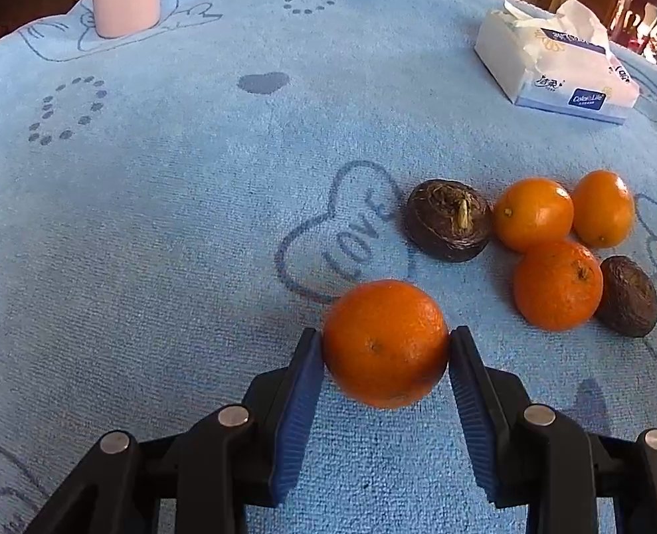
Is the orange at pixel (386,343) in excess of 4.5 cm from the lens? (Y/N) Y
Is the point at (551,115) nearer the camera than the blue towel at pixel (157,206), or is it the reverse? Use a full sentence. In this photo, of the point at (551,115) and the blue towel at pixel (157,206), the one closer to the camera is the blue towel at pixel (157,206).
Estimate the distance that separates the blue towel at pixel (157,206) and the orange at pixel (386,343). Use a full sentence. As the crow flies, the blue towel at pixel (157,206) to the orange at pixel (386,343) is 12.1 cm.
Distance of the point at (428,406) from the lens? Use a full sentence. Along the camera's viewing axis, the point at (428,406) is 13.4 cm out.
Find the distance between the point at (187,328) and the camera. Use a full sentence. The distance from the camera to the point at (187,328) is 14.2 cm.
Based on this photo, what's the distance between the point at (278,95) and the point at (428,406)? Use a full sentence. The distance from the point at (278,95) to the point at (428,406) is 18.7 cm.
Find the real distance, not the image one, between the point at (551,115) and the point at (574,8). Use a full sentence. The vector from the point at (551,115) to the point at (574,8) has a length of 13.3 cm.
